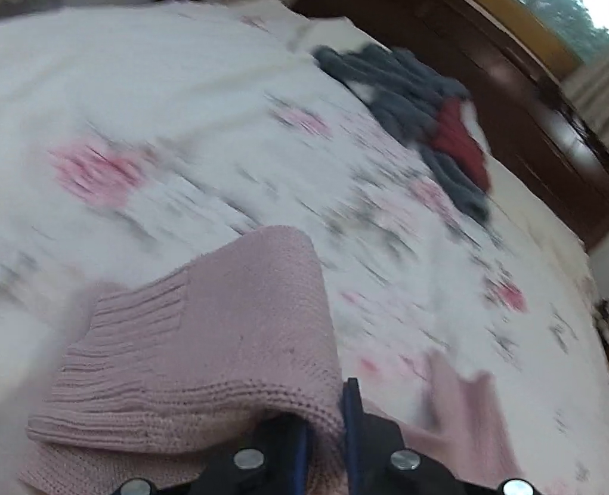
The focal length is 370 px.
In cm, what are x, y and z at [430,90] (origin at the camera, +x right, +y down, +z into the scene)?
(36.7, -48.5, 98.6)

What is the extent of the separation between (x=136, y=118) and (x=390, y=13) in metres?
1.329

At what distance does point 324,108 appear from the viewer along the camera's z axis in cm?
71.6

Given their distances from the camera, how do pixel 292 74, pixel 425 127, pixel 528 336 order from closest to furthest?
1. pixel 528 336
2. pixel 292 74
3. pixel 425 127

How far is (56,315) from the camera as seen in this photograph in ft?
0.649

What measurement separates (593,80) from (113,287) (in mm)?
1763

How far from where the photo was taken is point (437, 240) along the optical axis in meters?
0.615

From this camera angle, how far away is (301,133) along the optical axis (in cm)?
58.4

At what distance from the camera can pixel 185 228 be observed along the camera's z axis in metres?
0.326

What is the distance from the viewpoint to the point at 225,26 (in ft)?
2.557

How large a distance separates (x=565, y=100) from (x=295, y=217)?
1.522 metres

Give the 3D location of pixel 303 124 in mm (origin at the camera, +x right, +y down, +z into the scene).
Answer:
(-4, -214, 609)

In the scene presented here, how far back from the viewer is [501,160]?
1354 millimetres

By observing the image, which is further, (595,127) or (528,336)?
(595,127)

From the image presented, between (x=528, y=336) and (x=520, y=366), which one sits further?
(x=528, y=336)

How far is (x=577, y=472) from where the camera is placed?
371mm

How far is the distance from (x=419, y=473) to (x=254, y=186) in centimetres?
39.6
